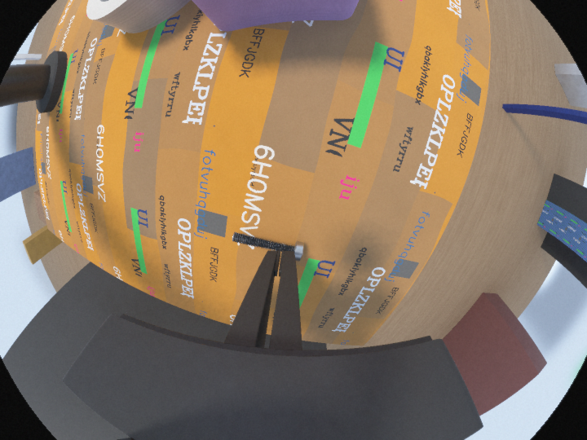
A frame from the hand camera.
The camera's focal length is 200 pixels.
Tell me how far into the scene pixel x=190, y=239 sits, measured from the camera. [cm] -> 16.0cm.
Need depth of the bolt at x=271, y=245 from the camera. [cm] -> 14.7cm.
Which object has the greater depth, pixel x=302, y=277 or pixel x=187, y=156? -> Pixel x=302, y=277.
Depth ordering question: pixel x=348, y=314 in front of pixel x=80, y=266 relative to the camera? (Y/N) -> Y.
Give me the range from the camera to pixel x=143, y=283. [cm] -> 19.1cm.
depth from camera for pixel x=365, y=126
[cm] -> 11.9cm.
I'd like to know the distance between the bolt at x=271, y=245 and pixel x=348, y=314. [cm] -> 11.7cm.
